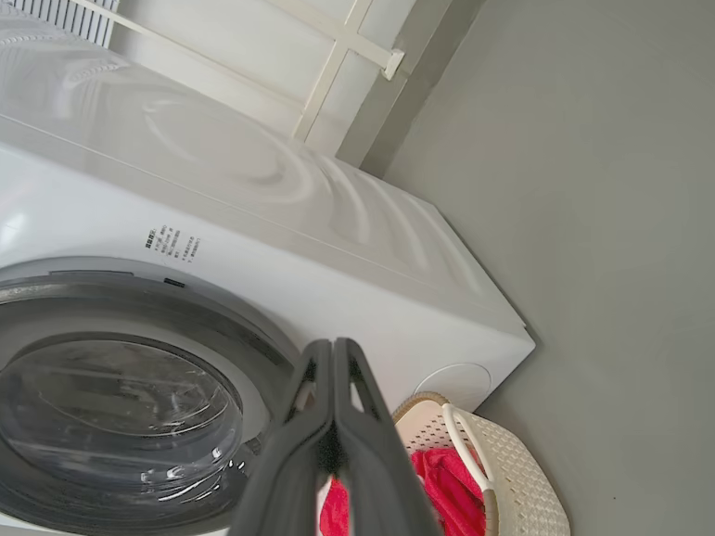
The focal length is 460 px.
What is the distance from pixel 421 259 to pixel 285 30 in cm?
82.9

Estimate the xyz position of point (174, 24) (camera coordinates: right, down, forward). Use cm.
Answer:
(-44.7, -59.7, 107.3)

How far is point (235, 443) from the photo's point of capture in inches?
23.87

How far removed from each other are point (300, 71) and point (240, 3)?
214 mm

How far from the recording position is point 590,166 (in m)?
0.623

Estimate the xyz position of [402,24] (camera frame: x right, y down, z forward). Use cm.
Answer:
(12.0, -65.2, 123.3)

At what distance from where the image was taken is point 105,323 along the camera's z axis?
16.07 inches

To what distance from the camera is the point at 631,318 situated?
0.503 metres

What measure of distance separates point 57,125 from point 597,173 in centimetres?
62.7

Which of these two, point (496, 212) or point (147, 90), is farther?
point (496, 212)

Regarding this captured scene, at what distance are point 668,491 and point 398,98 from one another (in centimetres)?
95.9

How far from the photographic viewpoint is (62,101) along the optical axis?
44.7 cm

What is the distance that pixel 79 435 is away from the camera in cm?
59.1

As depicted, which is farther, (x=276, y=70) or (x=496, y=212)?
(x=276, y=70)

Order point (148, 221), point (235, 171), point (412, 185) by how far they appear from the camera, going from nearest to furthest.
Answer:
point (148, 221) < point (235, 171) < point (412, 185)

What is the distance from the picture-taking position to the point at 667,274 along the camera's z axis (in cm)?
48.3

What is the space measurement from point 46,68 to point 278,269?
364 millimetres

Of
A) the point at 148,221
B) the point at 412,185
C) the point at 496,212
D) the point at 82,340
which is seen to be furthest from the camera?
the point at 412,185

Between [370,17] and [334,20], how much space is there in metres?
0.147

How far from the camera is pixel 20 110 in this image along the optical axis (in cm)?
39.8

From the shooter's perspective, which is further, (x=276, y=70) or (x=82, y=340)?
(x=276, y=70)

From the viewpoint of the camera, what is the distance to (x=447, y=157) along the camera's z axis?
3.189 ft

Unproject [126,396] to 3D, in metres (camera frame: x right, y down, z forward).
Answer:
(-0.301, 0.168, 0.560)
